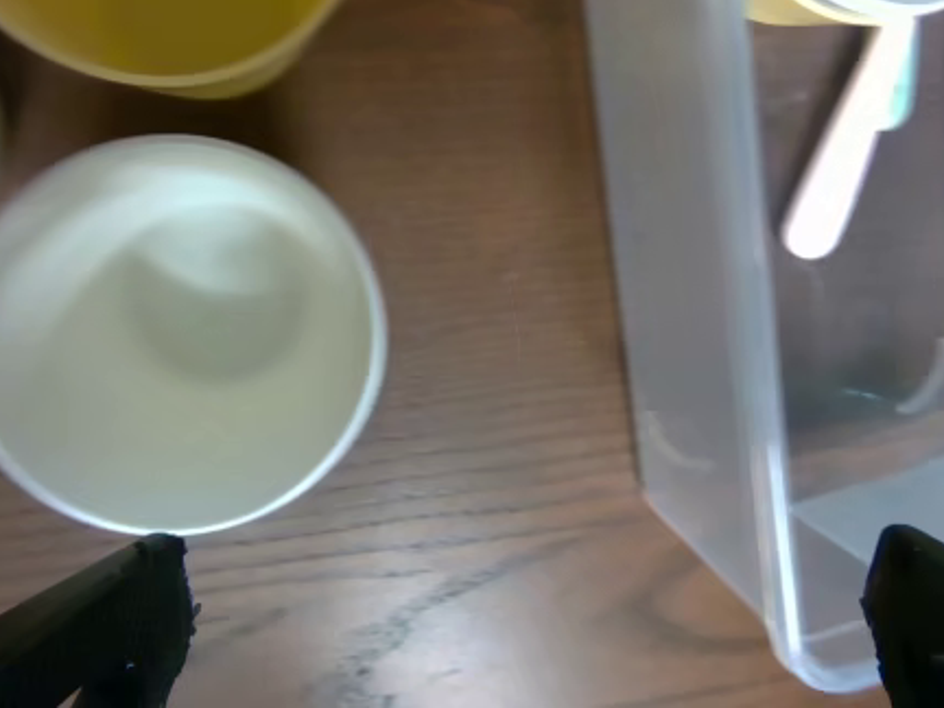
After a horizontal flip of the picture, which one should I tell a viewer is the rightmost, the yellow cup near (175, 7) or the white utensil handle near (831, 182)? The yellow cup
Seen from the camera, is the motion right or left when the hand shifts sideways from where the white utensil handle near (831, 182) is to where the yellow cup near (175, 7) is? Left
Cutting away the image from the bottom up, is the white utensil handle near (831, 182) gone before the yellow cup near (175, 7)? Yes
